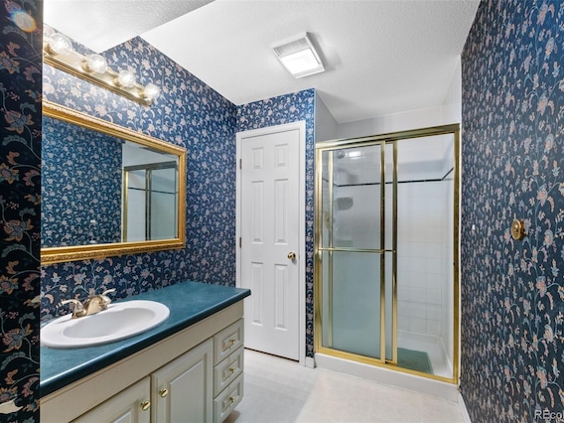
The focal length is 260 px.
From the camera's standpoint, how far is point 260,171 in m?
2.53

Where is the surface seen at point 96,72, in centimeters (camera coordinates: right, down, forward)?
(-99, -74, 138)

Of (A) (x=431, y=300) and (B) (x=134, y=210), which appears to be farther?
(A) (x=431, y=300)

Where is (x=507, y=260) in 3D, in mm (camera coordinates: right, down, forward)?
(893, 195, 1022)

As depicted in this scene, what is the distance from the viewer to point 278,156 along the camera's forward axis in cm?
246

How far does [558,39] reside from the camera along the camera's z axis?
2.29ft

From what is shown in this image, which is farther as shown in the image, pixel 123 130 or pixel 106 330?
pixel 123 130

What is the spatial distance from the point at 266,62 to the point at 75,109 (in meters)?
1.28

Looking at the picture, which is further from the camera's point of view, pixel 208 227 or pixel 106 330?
pixel 208 227

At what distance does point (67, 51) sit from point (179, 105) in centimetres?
79

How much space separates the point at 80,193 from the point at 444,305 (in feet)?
9.59

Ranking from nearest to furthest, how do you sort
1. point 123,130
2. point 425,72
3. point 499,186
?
point 499,186 < point 123,130 < point 425,72

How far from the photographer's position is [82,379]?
2.84 ft

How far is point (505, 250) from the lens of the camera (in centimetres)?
104

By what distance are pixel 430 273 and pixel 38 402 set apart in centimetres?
293

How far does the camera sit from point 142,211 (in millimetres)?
1676

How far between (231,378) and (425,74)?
265 cm

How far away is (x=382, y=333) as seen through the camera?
2140 millimetres

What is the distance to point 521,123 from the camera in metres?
0.90

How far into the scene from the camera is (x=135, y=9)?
3.97ft

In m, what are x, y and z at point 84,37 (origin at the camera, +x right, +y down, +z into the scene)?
(-1.01, -0.89, 1.31)

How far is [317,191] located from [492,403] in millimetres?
1696

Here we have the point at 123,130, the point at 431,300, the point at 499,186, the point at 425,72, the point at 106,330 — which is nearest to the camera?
the point at 499,186
